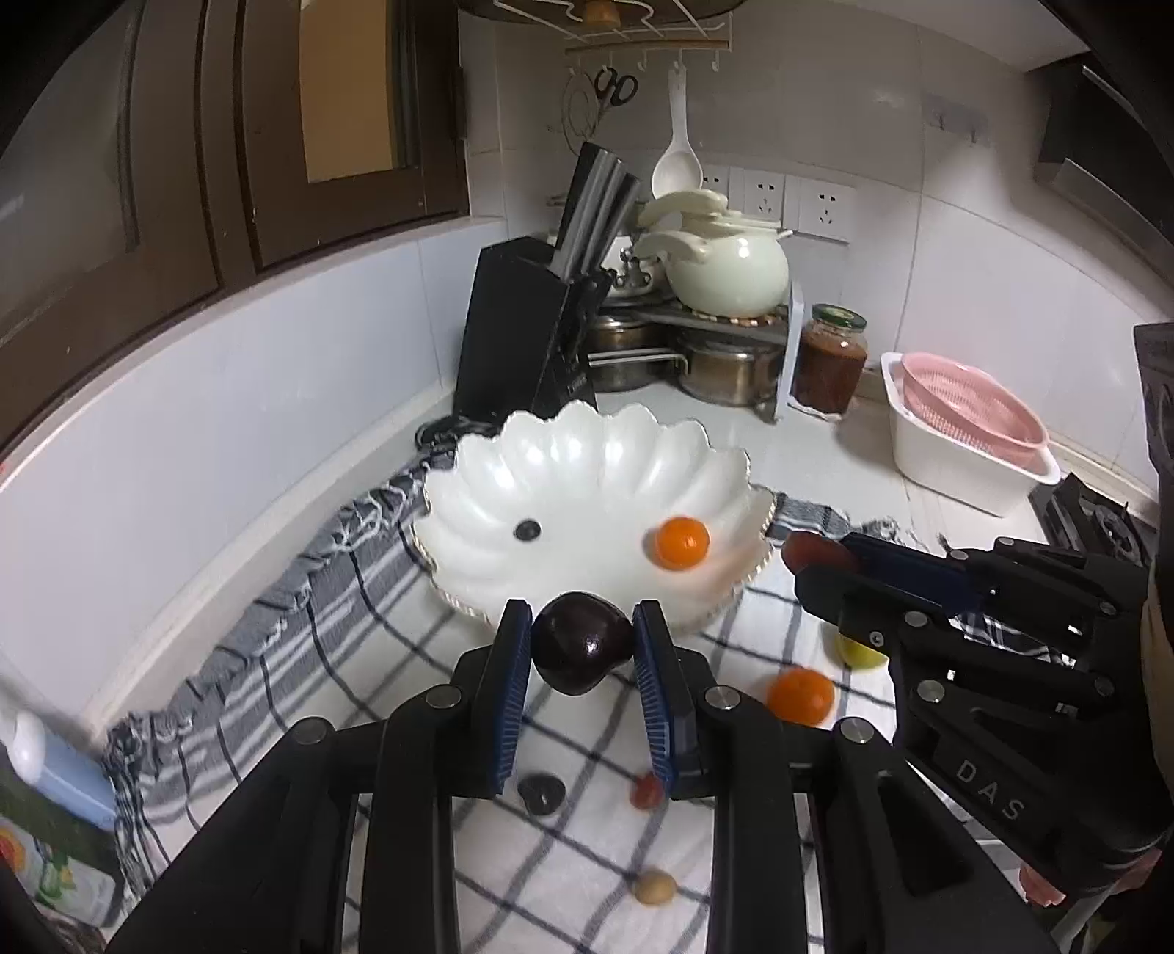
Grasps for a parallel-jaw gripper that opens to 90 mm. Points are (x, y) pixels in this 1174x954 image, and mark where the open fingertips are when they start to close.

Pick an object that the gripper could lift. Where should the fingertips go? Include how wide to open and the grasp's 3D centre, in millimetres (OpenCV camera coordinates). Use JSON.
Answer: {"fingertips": [[509, 812], [580, 780]], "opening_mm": 48, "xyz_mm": [-22, 179, 229]}

